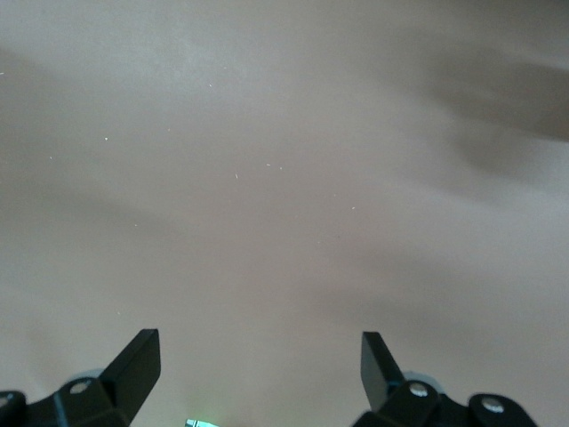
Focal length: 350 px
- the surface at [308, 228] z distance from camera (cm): 56
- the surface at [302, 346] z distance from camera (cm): 61
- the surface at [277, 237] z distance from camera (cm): 57
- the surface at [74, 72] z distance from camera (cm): 54
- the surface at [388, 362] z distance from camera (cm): 12
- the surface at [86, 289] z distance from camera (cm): 61
